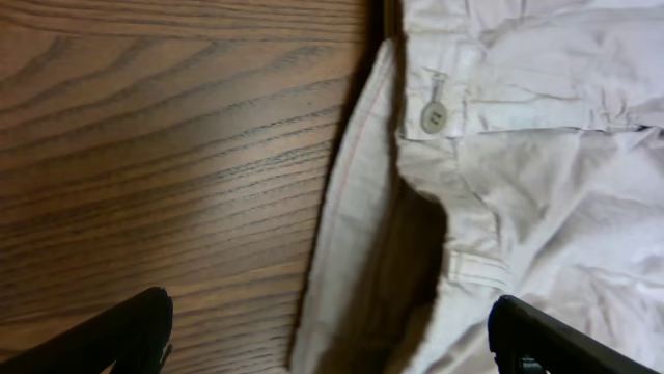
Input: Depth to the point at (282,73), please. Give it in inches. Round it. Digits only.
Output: 7
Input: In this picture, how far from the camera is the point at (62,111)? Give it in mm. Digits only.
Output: 147
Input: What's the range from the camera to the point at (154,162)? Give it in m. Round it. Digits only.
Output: 0.16
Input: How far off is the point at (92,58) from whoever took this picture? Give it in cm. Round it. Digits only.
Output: 15
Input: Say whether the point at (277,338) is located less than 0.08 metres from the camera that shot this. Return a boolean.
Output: False
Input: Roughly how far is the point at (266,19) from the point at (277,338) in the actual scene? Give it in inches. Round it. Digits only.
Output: 7
